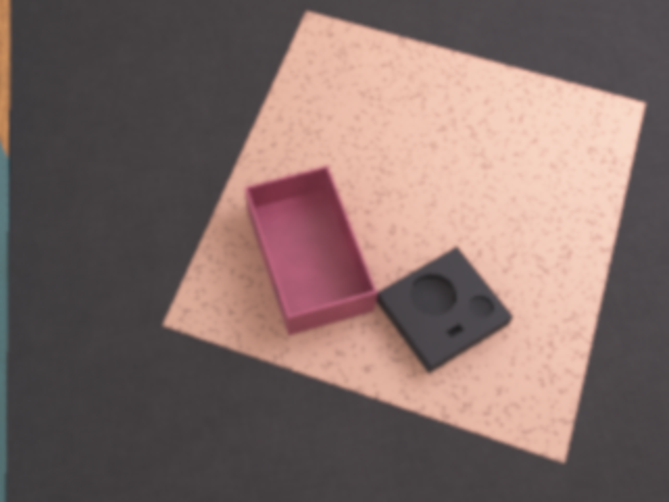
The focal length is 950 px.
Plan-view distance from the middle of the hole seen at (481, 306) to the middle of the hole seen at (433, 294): 4 centimeters
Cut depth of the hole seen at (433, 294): 1 centimeter
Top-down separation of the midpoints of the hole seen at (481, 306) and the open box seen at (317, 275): 15 centimeters
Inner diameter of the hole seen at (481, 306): 2 centimeters
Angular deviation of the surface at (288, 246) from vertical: 90°
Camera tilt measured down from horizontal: 63°
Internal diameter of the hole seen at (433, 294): 4 centimeters
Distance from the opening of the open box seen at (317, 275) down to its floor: 4 centimeters
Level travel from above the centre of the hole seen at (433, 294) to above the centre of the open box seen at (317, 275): 11 centimeters
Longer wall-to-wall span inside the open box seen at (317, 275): 12 centimeters
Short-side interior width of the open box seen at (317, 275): 7 centimeters
